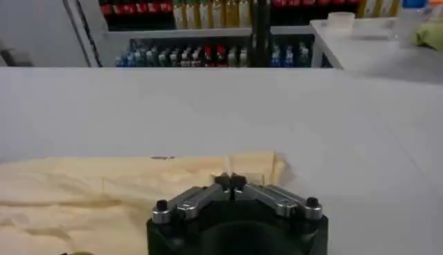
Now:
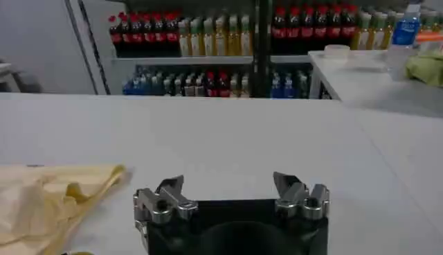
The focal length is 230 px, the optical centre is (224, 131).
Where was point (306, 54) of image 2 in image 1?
[308, 24]
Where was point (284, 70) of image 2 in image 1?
[285, 43]
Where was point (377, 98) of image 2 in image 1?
[382, 67]
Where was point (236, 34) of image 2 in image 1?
[233, 4]
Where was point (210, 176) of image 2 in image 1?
[201, 147]
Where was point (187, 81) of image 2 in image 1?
[183, 56]
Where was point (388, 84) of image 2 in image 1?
[395, 51]
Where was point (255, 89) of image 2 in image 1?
[253, 63]
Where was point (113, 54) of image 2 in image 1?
[105, 27]
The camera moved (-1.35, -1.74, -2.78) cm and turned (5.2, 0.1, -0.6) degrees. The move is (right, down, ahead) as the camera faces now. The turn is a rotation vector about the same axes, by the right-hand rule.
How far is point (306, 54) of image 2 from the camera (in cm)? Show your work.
Match in image 1: (308, 24)
Lens distortion: small
Corrected for the turn = (308, 24) rotated by (-5.2, -0.1, 0.6) degrees = (305, 49)
Disparity in y = 49 - 54 = -5 px, too small to triangulate
Depth ≈ 128.3 cm
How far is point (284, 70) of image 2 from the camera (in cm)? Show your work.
Match in image 1: (285, 43)
Lens distortion: small
Corrected for the turn = (285, 43) rotated by (-5.2, -0.1, 0.6) degrees = (284, 67)
Disparity in y = 67 - 70 = -3 px, too small to triangulate
Depth ≈ 148.1 cm
